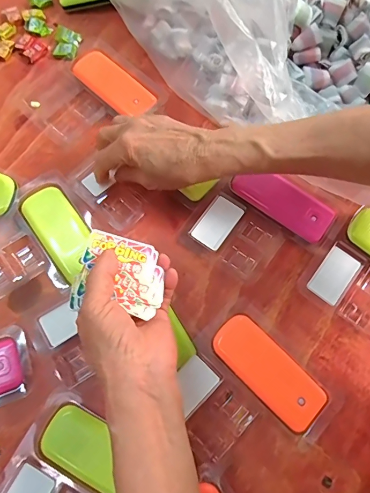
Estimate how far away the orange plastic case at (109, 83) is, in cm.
44.7
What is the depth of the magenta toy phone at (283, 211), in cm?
38.4
